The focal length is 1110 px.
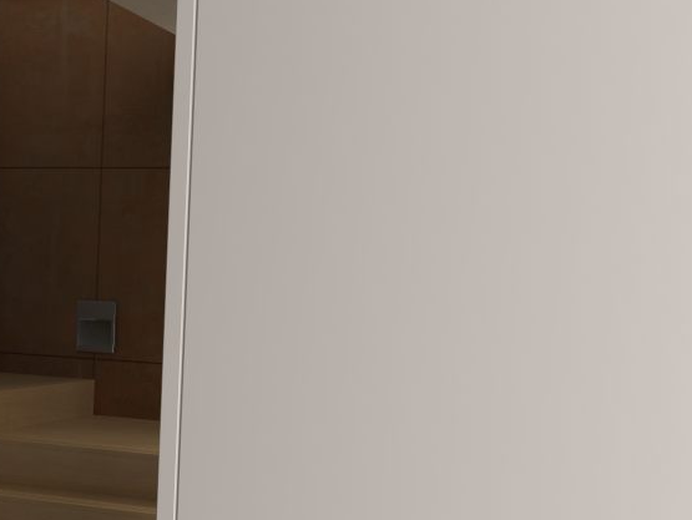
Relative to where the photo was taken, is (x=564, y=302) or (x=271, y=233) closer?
(x=564, y=302)

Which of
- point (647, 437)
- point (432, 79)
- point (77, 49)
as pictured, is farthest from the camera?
point (77, 49)

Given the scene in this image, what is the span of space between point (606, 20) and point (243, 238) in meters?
0.36

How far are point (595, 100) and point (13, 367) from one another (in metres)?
5.19

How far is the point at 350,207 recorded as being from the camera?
0.98 metres

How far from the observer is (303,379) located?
987mm

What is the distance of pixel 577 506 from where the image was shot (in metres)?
0.91

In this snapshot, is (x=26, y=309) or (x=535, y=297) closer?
(x=535, y=297)

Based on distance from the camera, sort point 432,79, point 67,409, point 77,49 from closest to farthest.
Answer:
point 432,79
point 67,409
point 77,49

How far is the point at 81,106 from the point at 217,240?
4.83m

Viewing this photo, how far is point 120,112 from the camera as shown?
5.56 meters

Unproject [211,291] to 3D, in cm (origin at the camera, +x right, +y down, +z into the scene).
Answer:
(-12, 3, 102)

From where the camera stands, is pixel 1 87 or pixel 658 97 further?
pixel 1 87

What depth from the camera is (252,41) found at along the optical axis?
3.33 feet

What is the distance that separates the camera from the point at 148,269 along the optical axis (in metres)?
5.47

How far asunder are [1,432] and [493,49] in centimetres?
423

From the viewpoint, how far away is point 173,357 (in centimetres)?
103

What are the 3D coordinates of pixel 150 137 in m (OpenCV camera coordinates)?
(-0.98, -0.61, 5.50)

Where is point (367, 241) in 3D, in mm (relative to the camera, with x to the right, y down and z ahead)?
(18, -16, 976)

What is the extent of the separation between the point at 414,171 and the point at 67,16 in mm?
5073

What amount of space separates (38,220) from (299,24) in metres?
4.93

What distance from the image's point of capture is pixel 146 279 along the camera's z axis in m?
5.48

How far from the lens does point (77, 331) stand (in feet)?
18.2
